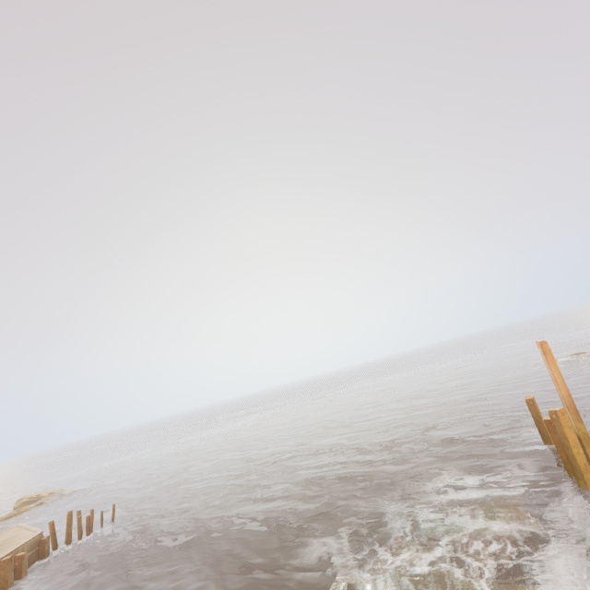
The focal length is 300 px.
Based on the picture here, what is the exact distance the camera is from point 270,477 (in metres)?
24.6

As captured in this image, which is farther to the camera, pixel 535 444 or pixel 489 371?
pixel 489 371

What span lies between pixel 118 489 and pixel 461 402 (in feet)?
138

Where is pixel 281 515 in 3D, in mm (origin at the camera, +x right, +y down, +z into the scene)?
(-772, 12759, 17047)

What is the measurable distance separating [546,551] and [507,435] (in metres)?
13.0

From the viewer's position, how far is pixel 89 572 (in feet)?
53.8

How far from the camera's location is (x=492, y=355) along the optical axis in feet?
253

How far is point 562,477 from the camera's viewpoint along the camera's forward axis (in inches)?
521

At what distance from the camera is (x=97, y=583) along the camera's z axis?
49.4 ft

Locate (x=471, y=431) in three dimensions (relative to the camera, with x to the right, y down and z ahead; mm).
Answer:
(13530, 10492, 22609)

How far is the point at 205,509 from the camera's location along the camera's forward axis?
2144 cm

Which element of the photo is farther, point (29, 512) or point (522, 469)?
point (29, 512)

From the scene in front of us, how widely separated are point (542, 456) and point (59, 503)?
48088 millimetres

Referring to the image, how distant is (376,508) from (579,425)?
31.7 ft

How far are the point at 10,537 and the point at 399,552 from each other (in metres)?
23.6

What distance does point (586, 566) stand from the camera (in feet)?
27.9

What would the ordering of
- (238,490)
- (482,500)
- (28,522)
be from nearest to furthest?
(482,500)
(238,490)
(28,522)

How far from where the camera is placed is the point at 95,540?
831 inches

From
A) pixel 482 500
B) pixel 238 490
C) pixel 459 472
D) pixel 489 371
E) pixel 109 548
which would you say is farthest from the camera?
pixel 489 371

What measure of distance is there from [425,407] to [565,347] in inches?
1588

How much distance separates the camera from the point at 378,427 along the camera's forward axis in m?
32.2

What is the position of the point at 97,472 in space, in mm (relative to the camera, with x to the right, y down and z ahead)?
(-38459, 34515, 57375)

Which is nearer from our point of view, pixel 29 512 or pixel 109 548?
pixel 109 548
